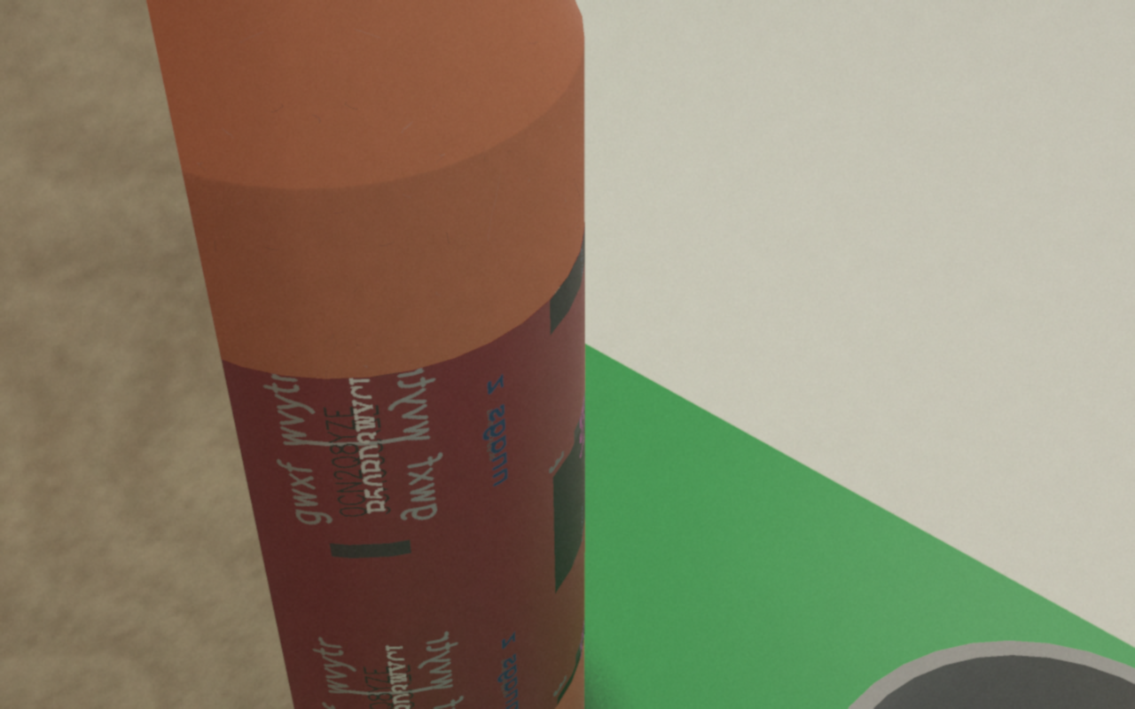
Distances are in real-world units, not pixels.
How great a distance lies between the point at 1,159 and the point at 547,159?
0.10 metres

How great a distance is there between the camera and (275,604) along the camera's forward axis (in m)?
0.29

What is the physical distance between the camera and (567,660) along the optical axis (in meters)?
0.33

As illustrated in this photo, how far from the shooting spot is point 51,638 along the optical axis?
186 mm

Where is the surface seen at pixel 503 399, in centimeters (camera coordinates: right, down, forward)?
(-1.0, 0.7, 26.0)

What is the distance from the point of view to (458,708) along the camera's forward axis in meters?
0.31

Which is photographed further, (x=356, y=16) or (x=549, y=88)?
(x=549, y=88)

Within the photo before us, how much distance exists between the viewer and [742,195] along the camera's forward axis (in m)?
1.76

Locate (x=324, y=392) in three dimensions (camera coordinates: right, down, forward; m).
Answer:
(-0.037, 0.006, 0.246)

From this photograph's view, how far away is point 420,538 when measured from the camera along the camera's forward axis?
271 mm

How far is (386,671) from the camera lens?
11.58 inches

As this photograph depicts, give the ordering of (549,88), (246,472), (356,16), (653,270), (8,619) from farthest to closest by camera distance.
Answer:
(653,270), (246,472), (549,88), (356,16), (8,619)

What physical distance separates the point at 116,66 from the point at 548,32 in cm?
9.6

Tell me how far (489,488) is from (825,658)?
0.15m

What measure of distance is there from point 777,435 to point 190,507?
1.33 meters

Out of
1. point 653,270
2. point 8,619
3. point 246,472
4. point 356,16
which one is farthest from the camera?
point 653,270

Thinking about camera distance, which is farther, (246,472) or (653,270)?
(653,270)

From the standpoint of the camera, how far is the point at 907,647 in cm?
39.1

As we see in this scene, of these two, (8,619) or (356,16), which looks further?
(356,16)

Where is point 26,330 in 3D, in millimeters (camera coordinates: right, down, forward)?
(-53, -2, 159)

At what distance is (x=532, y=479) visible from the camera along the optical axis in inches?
10.96

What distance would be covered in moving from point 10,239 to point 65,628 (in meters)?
0.06

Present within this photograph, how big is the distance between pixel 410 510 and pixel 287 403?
0.099ft
